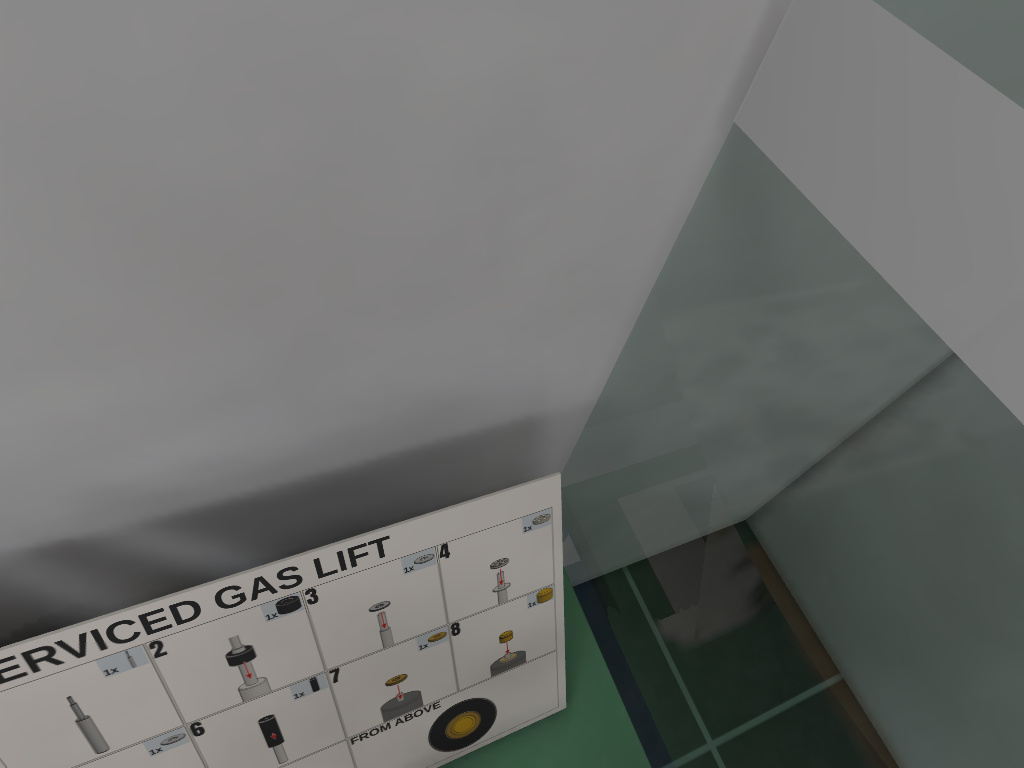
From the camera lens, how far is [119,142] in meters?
0.241

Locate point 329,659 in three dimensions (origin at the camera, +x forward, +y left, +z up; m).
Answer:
(0.459, 0.142, -0.215)

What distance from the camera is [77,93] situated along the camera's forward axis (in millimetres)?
222

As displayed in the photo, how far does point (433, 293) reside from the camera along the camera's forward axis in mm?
389

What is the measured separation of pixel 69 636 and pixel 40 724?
73mm

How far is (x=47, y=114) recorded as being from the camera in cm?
22.4

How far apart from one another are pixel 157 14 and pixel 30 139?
0.237ft

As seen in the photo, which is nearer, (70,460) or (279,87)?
(279,87)

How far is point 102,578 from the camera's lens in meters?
0.532

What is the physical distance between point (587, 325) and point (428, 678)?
0.335 meters

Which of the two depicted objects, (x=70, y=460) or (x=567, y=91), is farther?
(x=70, y=460)

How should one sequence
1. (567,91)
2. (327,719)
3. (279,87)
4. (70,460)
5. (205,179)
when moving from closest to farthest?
(279,87), (205,179), (567,91), (70,460), (327,719)

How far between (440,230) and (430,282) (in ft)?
0.140

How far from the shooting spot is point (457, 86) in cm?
27.7

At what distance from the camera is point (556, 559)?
20.34 inches

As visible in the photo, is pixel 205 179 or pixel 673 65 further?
pixel 673 65

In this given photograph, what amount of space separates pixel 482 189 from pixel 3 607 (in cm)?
54.6

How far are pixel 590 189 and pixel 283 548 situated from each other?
1.613 ft

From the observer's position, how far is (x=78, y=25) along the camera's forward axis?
0.674 feet

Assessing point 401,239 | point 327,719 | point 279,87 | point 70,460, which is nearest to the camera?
point 279,87

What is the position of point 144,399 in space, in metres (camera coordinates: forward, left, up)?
(0.367, 0.229, -0.010)

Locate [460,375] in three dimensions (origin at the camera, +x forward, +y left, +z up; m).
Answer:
(0.483, 0.042, 0.007)

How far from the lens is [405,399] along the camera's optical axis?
1.578 ft
